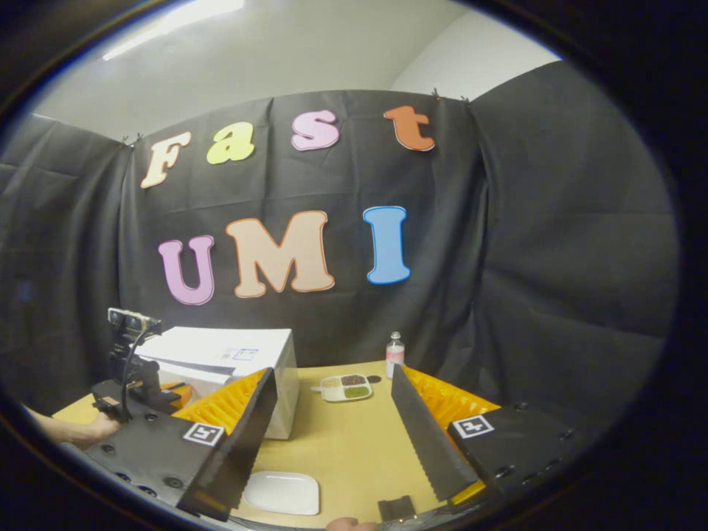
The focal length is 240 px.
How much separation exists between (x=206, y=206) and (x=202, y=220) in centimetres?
6.4

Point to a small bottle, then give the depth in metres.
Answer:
[395,352], 0.686 metres

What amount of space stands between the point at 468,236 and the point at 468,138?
496mm

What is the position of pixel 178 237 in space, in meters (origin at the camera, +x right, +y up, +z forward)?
(-0.690, 0.131, 0.744)

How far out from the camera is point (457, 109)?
796 mm

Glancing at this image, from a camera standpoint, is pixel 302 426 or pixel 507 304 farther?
pixel 507 304

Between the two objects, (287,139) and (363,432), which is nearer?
(363,432)

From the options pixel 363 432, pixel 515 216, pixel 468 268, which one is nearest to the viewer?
pixel 363 432

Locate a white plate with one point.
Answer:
[283,491]

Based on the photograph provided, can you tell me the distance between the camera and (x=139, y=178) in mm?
703

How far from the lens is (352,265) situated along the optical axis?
0.815m

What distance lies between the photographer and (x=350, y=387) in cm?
63.1

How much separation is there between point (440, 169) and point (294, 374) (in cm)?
97.2

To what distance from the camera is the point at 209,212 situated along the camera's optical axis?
75.2 centimetres

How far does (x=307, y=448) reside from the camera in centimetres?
37.1

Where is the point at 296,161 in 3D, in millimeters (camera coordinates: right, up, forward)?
(-203, 438, 775)

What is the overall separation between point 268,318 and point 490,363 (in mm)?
915

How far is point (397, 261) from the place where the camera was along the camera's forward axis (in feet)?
2.724

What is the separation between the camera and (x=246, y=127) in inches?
29.53
